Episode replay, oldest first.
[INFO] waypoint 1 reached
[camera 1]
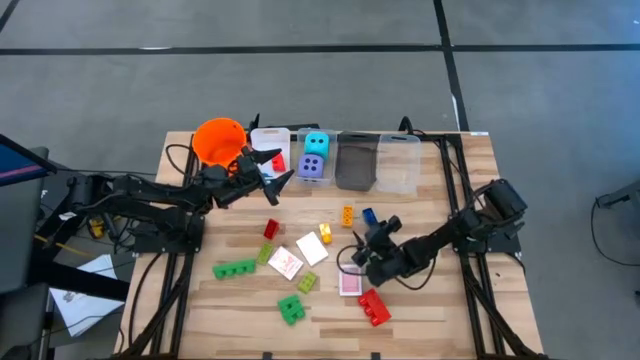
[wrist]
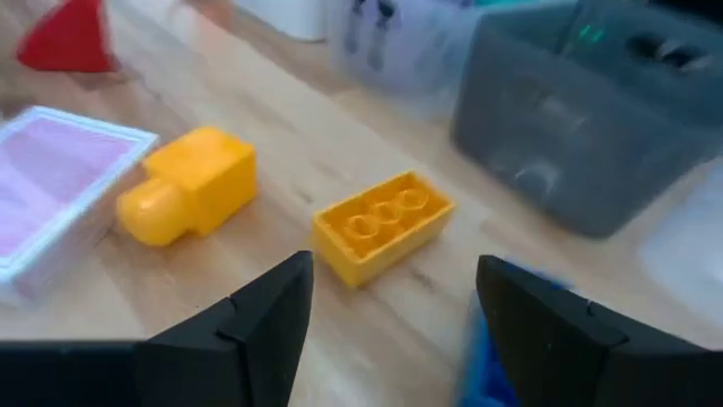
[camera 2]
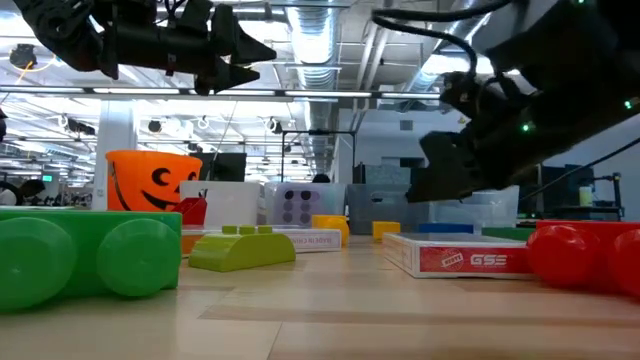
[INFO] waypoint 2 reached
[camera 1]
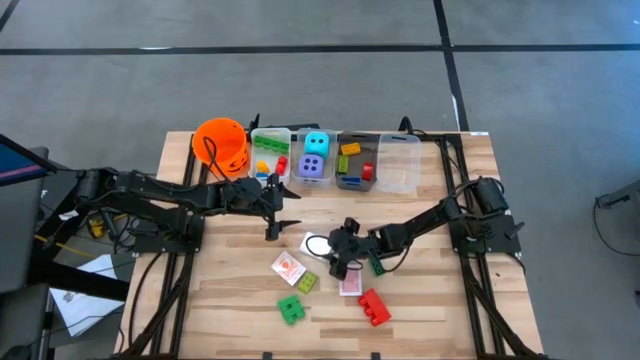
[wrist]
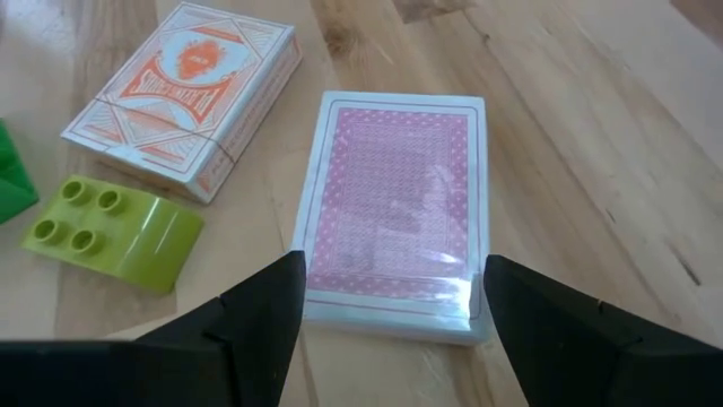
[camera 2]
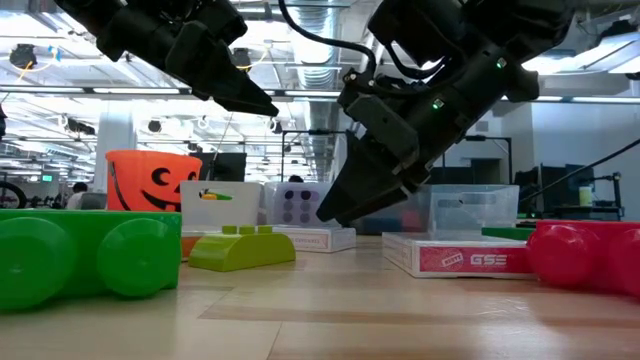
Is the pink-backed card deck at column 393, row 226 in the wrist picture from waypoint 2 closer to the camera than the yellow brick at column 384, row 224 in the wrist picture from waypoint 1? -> yes
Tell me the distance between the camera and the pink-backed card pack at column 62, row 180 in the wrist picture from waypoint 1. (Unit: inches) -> around 6.2 inches
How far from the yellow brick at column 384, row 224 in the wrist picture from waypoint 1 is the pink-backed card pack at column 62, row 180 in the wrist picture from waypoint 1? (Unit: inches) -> around 5.6 inches
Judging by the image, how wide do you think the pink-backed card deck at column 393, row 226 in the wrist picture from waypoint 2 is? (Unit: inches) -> around 2.5 inches
